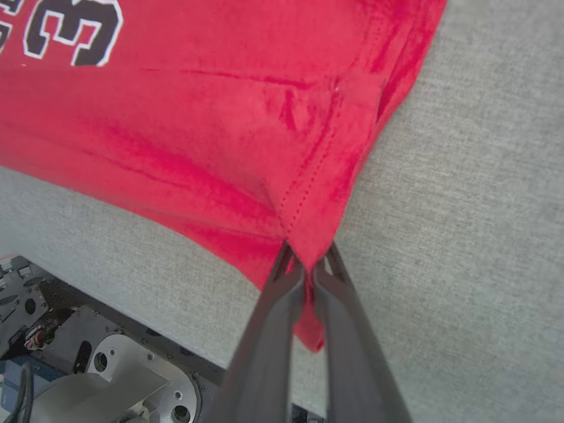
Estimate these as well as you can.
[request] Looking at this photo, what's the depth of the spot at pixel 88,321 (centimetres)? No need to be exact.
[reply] 46
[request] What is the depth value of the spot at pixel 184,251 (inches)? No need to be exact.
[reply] 6
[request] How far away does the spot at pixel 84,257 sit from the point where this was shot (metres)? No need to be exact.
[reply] 0.19
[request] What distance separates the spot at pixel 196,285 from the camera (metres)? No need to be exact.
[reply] 0.16
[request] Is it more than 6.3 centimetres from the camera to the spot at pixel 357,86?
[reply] Yep.
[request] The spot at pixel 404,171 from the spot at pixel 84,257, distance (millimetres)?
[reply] 198
